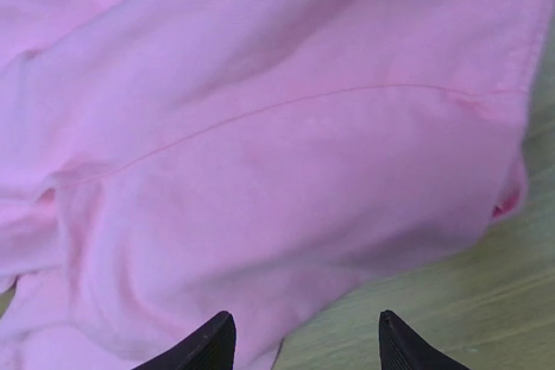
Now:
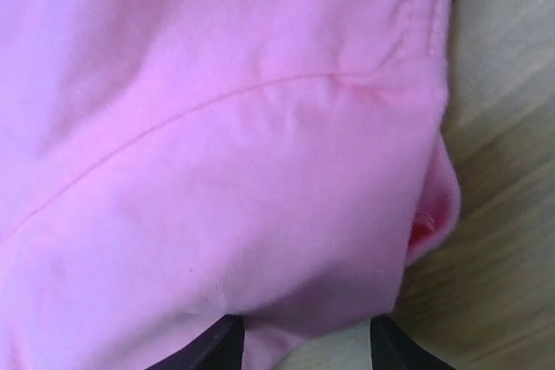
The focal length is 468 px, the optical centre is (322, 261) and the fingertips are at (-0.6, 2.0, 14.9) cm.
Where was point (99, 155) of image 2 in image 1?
[231, 114]
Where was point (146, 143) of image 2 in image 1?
[276, 112]
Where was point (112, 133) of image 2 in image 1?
[248, 100]
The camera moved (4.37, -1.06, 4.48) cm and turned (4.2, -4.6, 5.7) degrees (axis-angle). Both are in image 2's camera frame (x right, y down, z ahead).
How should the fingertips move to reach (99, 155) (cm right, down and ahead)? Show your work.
Same point in image 1: (231, 114)
Lens distortion: small
With the camera's turn undone = (231, 114) rotated by (-4.2, 4.6, -5.7) degrees = (259, 160)
Parallax in x = 259 - 99 = 160 px
Pixels from centre = 259 - 322 = -63 px
Depth = (focal length * move right - pixels from centre * move ahead) / parallax = (468 * 4.37 - (-63) * 4.48) / 160 = (2045.16 - (-282.24)) / 160 = 2327.4 / 160 = 14.5 cm
Right of the camera = (x - centre x) * depth / focal length = (99 - 322) * 14.5 / 468 = -6.9 cm
Down from the camera = (y - centre y) * depth / focal length = (155 - 261) * 14.5 / 468 = -3.3 cm
Offset = (right, down, depth) - fingertips = (-6.9, -3.3, 14.5) - (-0.6, 2.0, 14.9) = (-6.3, -5.3, -0.4) cm
Would the fingertips close on that exact spot? no
